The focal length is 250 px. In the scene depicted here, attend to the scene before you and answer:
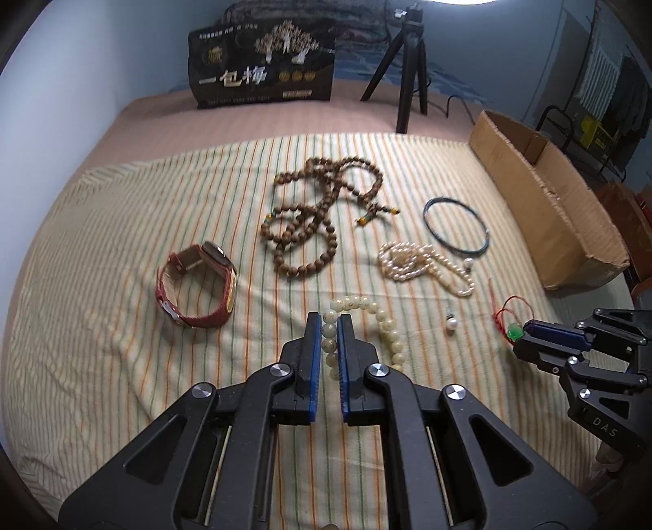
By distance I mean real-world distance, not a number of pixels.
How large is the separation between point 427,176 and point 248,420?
271mm

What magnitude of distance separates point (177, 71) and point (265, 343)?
0.84 metres

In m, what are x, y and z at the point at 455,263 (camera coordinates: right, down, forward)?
(0.105, 0.005, 0.187)

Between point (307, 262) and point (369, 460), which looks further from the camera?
point (307, 262)

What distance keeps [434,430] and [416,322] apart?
100mm

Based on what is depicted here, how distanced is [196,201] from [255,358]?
0.504ft

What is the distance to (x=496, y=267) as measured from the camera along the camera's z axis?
0.612 feet

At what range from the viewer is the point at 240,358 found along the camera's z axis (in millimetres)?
138

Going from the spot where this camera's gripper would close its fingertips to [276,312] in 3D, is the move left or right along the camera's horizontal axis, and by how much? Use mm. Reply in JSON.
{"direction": "left", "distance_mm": 32}

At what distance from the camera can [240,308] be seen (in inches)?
6.13

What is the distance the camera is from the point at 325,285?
169mm

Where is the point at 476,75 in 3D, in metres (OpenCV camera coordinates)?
(1.075, -1.311, 1.207)

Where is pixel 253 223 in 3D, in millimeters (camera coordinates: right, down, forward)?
(-59, -27, 196)

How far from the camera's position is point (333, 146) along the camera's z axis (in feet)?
0.87

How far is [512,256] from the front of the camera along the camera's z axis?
0.641 feet

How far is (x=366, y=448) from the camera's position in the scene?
112 millimetres

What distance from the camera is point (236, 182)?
0.736 ft

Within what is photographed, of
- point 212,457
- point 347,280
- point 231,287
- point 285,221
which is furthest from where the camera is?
point 285,221

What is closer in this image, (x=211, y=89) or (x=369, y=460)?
(x=369, y=460)

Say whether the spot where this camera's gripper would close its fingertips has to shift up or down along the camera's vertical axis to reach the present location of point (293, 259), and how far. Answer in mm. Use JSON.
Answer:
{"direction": "up", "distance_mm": 33}

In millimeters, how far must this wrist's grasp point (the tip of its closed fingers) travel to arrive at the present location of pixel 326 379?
37

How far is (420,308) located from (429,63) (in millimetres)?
1265

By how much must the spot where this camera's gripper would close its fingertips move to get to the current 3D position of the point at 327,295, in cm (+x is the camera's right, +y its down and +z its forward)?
(0.1, -1.0, 3.5)

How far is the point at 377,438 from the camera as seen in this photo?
0.12 metres

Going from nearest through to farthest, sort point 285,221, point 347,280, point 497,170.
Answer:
1. point 347,280
2. point 285,221
3. point 497,170

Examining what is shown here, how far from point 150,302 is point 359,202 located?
0.627 ft

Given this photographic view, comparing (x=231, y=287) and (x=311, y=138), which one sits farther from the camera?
(x=311, y=138)
